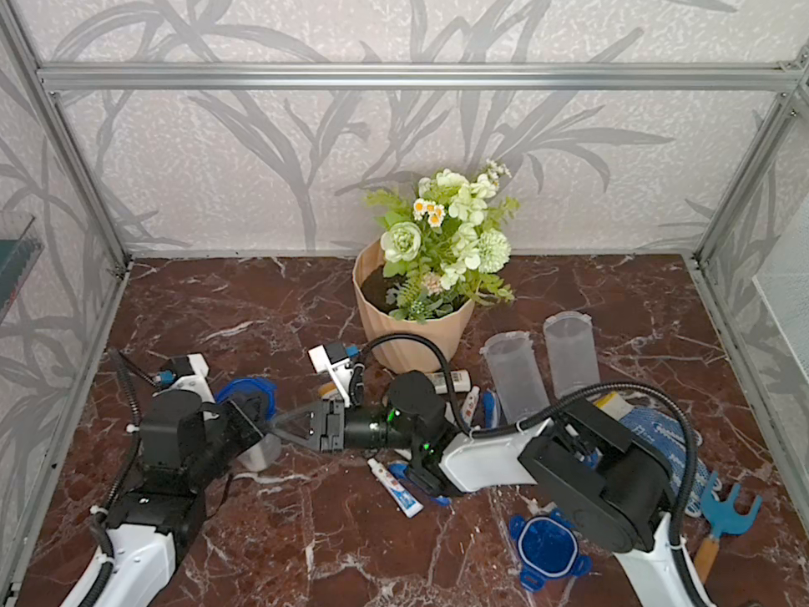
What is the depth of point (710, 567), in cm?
83.9
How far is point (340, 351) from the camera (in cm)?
82.1
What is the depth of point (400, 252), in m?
0.869
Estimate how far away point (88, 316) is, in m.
1.168
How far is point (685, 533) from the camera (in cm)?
88.1
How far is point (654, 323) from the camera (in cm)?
112.5
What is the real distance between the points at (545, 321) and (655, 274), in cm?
31.2
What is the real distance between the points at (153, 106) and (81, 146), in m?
0.155
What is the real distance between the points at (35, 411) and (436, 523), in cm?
66.7
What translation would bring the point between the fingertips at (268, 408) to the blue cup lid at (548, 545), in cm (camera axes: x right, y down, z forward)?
39.1, 19.5, 1.4
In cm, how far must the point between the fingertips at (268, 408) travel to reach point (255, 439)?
11.0
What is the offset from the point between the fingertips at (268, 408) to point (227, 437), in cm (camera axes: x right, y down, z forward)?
-2.6, 1.6, -11.7
